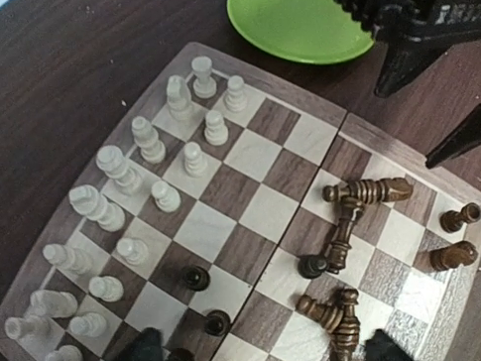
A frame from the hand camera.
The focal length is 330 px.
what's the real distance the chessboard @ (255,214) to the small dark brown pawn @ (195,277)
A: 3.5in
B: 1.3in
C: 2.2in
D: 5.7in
C
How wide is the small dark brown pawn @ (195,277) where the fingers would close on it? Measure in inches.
0.6in
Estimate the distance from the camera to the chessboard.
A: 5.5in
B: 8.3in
B
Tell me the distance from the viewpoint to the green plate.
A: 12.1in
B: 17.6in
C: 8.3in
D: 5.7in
A
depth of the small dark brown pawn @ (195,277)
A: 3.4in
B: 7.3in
B
